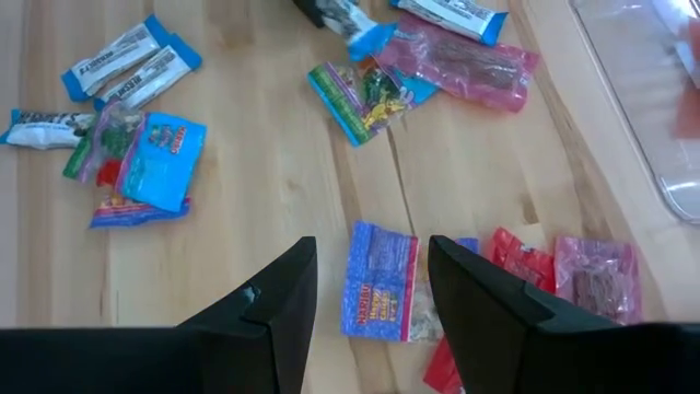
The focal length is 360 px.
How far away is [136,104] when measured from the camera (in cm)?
28.0

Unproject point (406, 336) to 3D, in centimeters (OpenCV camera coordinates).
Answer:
(3.7, 9.0, 22.7)

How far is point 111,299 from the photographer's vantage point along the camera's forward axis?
0.253m

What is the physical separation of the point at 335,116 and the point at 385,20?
0.097 meters

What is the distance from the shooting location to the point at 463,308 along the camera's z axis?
84mm

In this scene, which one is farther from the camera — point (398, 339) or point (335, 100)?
point (335, 100)

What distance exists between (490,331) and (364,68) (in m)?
0.239

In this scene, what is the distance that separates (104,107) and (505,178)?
30.2 centimetres

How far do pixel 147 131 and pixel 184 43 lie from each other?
86mm

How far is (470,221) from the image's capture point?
247mm

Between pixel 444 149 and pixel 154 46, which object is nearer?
pixel 444 149

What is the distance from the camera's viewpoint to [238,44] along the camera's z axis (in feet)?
0.977

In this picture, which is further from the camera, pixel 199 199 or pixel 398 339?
pixel 199 199

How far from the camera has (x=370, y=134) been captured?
268mm

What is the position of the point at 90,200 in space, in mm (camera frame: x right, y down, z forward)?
(-200, 4, 273)

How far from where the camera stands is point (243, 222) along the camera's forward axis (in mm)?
260

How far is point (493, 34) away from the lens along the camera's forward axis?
0.270 metres

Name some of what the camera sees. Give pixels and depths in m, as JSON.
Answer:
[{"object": "blue-and-purple sweet", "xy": [382, 278], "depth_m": 0.234}]
